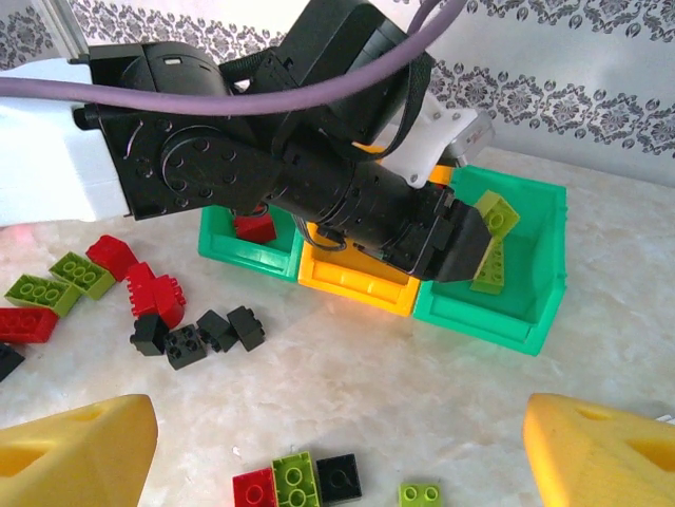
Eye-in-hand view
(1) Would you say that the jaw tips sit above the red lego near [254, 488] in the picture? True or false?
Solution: true
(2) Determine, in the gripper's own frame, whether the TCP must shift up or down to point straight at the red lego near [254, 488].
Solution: down
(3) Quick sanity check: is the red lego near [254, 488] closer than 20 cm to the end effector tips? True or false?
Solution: false
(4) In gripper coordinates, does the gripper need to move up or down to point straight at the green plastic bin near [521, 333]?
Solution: down
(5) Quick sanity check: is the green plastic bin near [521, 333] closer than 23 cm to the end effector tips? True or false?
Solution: false
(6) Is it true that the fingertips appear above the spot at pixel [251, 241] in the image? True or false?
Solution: false
